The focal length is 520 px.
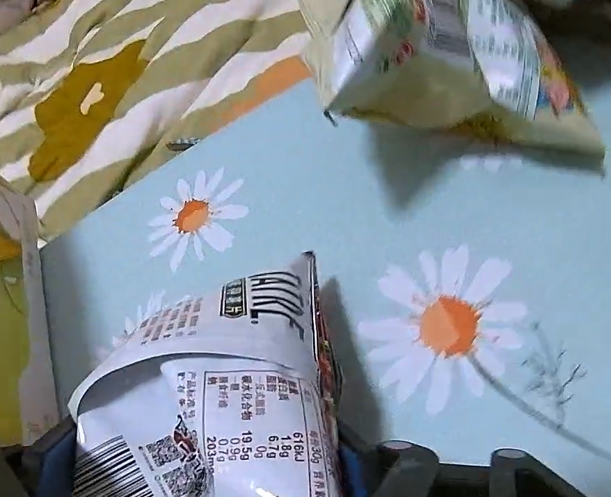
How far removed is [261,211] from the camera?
0.224 meters

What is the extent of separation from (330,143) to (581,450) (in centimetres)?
16.2

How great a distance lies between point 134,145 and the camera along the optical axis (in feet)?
1.839

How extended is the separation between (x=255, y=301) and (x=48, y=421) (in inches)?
4.71

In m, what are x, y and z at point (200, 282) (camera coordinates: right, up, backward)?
(-0.045, -0.014, -0.216)

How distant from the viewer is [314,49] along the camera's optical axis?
0.570 feet

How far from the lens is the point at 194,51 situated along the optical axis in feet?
1.989

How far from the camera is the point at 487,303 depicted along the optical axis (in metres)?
0.174

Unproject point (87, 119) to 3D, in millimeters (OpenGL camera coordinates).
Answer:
(-294, 186, -656)

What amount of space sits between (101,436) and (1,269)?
139 mm

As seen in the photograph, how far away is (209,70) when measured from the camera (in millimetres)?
589

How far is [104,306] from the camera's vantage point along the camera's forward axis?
0.226 m

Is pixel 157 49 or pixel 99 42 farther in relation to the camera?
pixel 99 42

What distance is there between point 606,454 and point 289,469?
10.9 centimetres

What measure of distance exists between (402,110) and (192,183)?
114mm

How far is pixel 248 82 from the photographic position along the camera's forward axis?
0.563m

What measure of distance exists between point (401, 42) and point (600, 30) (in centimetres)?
12.7

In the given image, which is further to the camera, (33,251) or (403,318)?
(33,251)

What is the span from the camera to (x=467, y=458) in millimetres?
150

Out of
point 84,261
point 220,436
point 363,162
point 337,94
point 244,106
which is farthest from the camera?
point 244,106

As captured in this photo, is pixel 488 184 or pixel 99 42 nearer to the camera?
pixel 488 184

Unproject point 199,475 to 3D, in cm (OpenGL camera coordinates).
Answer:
(-2.1, -4.7, -9.8)

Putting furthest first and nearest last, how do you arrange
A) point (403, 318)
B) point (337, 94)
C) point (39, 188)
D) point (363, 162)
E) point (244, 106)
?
point (39, 188) > point (244, 106) > point (363, 162) > point (403, 318) > point (337, 94)
